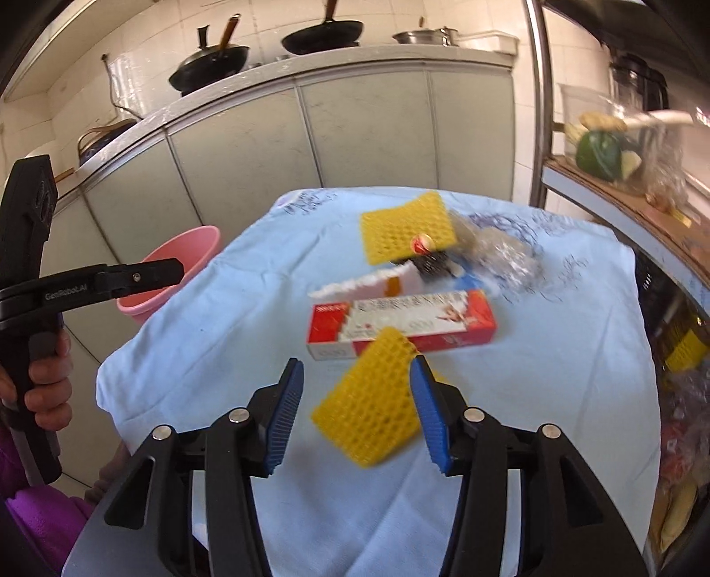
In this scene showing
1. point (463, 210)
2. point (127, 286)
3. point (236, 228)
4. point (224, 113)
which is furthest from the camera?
point (236, 228)

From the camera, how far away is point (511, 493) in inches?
4.11

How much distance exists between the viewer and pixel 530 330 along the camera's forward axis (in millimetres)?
185

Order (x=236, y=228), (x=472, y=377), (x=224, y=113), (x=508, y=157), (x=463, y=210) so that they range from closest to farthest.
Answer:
(x=472, y=377) < (x=463, y=210) < (x=224, y=113) < (x=236, y=228) < (x=508, y=157)

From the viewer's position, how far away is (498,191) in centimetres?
95.6

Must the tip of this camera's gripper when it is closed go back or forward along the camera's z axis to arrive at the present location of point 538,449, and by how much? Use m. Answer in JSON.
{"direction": "back", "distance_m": 0.071}

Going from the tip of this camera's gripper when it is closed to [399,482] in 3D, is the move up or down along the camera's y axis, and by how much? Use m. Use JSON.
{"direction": "down", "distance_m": 0.071}

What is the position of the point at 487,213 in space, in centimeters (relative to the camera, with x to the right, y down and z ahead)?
(16.1, -9.8, 29.6)

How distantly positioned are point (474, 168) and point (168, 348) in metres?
1.03

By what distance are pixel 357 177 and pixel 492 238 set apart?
661mm

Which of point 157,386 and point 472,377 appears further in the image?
point 157,386

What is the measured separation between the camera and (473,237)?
22.7cm

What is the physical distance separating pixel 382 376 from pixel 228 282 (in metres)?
0.24

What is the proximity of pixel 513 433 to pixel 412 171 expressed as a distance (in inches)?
34.88

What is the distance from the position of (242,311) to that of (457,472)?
0.25 metres

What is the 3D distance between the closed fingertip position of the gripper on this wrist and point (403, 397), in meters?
0.04

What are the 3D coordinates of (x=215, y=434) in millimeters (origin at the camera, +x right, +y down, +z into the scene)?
(-41, 41, 64)

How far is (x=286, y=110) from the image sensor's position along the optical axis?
0.61 m

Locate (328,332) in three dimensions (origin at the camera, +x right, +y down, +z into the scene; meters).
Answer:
(-0.020, 0.028, 0.194)

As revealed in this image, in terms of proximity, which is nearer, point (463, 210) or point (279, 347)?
point (279, 347)

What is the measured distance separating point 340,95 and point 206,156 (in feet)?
1.36

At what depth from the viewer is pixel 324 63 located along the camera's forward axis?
0.54m

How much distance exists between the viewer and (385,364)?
15.2 centimetres

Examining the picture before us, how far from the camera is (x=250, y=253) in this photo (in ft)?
1.13

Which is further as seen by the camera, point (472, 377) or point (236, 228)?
point (236, 228)

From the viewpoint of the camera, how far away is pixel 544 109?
31.3 centimetres

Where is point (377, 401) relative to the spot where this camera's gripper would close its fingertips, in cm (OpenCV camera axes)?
(1.1, 2.4, 1.5)
